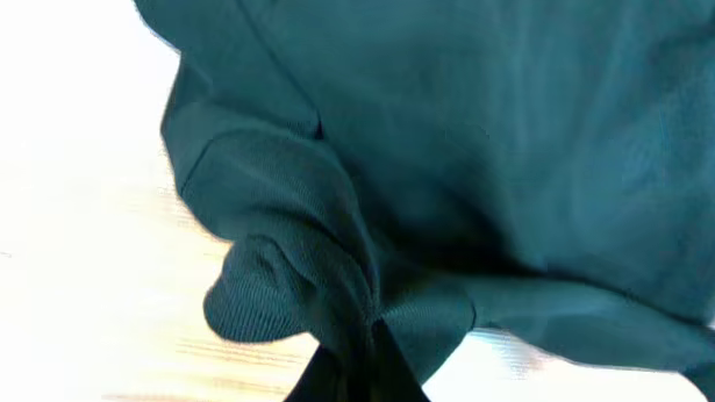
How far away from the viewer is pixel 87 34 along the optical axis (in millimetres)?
159

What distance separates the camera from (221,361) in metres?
0.24

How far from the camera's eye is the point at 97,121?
173 mm

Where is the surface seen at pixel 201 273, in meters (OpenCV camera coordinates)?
(-0.088, 0.041, 0.214)

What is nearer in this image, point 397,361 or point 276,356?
point 397,361

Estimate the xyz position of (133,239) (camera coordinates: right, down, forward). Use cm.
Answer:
(-11.7, 2.0, 19.7)

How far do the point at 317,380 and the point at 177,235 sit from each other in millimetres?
166

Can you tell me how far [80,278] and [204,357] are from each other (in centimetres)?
8.4

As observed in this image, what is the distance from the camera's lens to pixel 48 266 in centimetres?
19.2

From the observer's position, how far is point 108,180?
0.602 ft

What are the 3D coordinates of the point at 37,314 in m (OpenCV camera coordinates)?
(-0.170, 0.060, 0.200)

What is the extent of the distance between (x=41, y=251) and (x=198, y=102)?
0.11 meters

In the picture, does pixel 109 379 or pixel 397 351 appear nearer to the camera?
pixel 397 351

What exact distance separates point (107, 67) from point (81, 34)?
1.5 centimetres

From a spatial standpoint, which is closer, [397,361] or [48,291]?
[397,361]

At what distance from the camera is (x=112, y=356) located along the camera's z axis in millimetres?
220

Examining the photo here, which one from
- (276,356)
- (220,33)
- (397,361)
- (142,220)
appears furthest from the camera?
(276,356)

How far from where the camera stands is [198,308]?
222 mm

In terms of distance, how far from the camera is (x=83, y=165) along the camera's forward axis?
0.18m

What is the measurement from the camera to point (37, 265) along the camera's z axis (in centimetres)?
19.1

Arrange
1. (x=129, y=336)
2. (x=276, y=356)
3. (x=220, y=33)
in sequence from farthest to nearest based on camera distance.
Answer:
(x=276, y=356) > (x=129, y=336) > (x=220, y=33)

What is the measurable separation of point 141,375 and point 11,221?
114 mm

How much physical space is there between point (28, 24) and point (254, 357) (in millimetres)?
207
